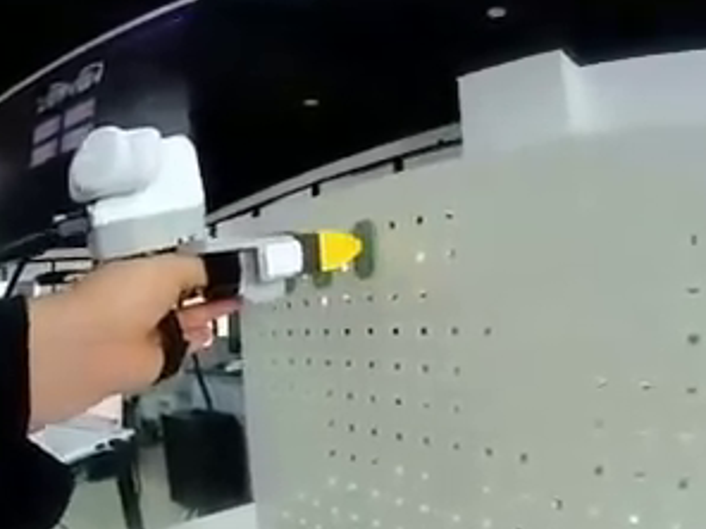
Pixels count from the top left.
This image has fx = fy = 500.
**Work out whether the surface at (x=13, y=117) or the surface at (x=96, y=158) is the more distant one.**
The surface at (x=13, y=117).

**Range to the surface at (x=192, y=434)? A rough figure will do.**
Roughly 2.43 m.

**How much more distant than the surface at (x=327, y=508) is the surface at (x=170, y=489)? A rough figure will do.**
Roughly 2.21 m.

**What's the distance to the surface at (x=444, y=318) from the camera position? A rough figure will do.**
Roughly 0.33 m.

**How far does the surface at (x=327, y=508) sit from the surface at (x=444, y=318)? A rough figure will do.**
Roughly 0.21 m.

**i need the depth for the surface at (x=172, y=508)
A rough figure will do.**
Roughly 2.56 m.

